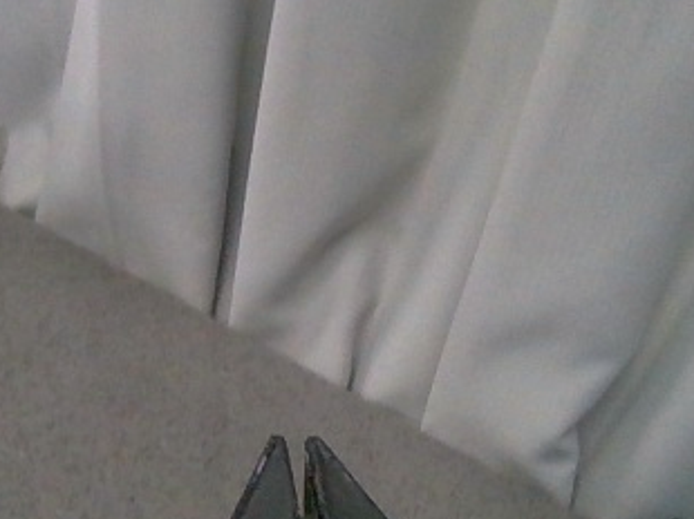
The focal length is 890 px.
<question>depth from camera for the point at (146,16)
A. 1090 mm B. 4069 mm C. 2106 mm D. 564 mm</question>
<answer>D. 564 mm</answer>
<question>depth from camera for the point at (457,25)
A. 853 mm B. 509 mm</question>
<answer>B. 509 mm</answer>
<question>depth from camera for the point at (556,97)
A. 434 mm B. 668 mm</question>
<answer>A. 434 mm</answer>
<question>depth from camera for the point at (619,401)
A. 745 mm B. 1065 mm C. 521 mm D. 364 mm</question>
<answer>C. 521 mm</answer>
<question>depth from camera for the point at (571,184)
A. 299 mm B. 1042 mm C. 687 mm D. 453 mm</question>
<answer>D. 453 mm</answer>
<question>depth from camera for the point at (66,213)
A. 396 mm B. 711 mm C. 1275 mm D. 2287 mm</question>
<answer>B. 711 mm</answer>
